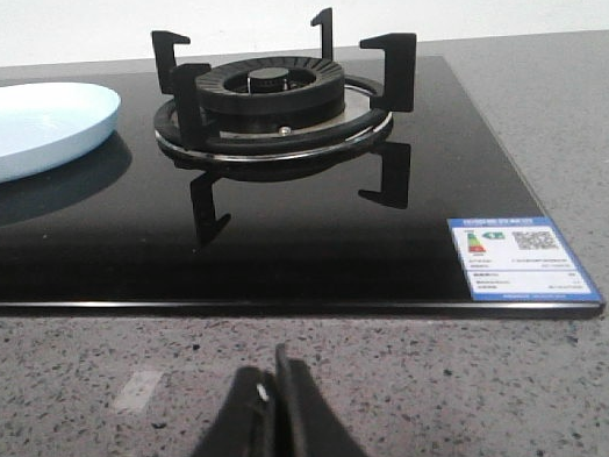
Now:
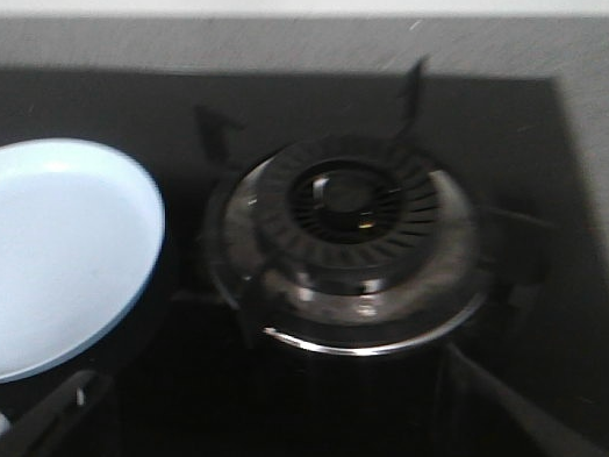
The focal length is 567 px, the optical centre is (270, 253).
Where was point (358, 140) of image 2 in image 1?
[281, 60]
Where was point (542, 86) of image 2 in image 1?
[433, 63]
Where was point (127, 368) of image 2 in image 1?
[78, 187]
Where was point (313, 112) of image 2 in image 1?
hidden
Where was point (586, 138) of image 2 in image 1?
[468, 81]
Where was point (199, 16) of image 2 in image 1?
hidden
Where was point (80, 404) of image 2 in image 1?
on the gripper
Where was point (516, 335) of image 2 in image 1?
[409, 149]
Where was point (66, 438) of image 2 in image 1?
on the gripper
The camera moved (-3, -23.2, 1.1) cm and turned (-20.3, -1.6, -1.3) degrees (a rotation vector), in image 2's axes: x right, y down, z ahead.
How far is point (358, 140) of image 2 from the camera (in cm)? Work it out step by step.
Match in image 1: (281, 60)
Lens distortion: small
With the camera's turn undone = (281, 60) rotated by (20.3, 1.6, 1.3) degrees = (309, -208)
Shift in y = -208 - 140 = -348 px
Pixels from centre = -208 - 253 = -461 px
Depth = (focal length * move down - pixels from centre * move ahead) / shift = (567 * (-23.2) - (-461) * 1.1) / (-348) = (-13154.4 - (-507.1)) / (-348) = -12647.3 / (-348) = 36.3 cm
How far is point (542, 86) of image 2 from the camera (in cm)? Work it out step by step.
Match in image 1: (433, 63)
Lens distortion: small
With the camera's turn undone = (433, 63) rotated by (20.3, 1.6, 1.3) degrees = (496, -202)
Shift in y = -202 - 86 = -288 px
Pixels from centre = -202 - 253 = -455 px
Depth = (focal length * move down - pixels from centre * move ahead) / shift = (567 * (-23.2) - (-455) * 1.1) / (-288) = (-13154.4 - (-500.5)) / (-288) = -12653.9 / (-288) = 43.9 cm
